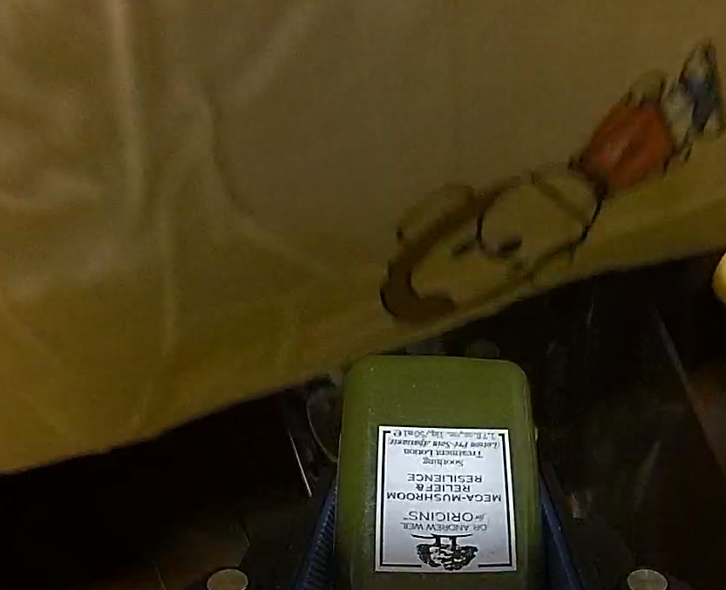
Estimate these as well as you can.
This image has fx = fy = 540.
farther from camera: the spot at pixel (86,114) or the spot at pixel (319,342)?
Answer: spot at pixel (319,342)
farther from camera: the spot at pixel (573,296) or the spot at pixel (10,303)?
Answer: spot at pixel (573,296)
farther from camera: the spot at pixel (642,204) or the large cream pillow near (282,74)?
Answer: spot at pixel (642,204)
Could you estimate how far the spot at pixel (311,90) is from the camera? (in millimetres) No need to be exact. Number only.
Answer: 83
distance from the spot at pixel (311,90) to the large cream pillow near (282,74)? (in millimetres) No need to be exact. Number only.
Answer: 6
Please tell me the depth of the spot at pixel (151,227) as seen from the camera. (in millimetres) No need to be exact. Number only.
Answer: 95
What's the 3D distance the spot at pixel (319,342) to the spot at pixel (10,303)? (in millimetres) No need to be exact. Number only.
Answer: 97
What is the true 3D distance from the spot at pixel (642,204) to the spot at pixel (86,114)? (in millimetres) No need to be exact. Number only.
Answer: 162
